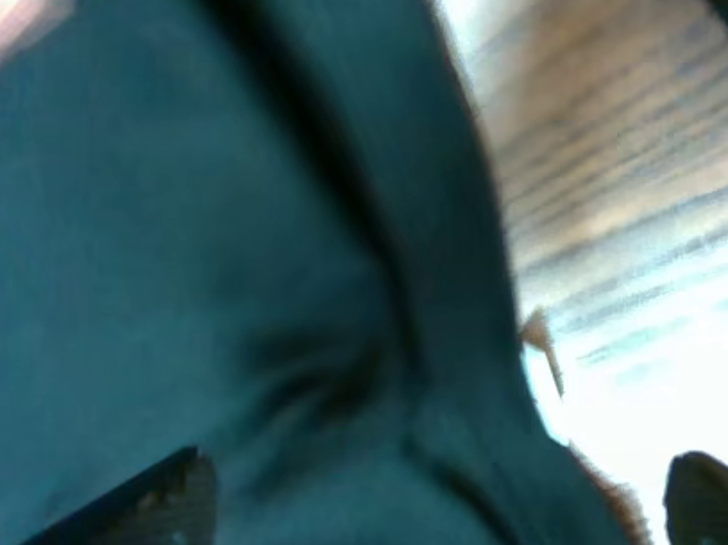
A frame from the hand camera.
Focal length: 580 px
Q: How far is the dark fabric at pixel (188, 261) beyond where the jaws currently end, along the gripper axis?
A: 5.7 cm forward.
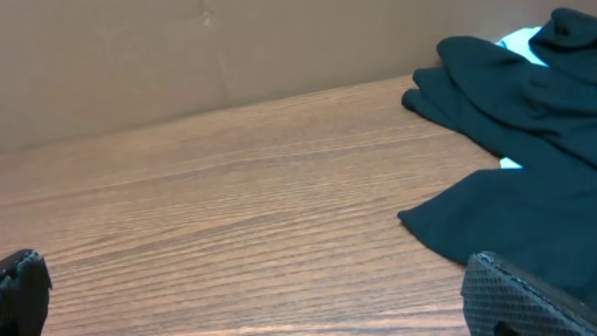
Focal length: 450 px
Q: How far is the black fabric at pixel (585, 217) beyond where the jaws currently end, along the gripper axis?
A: 17.9 cm forward.
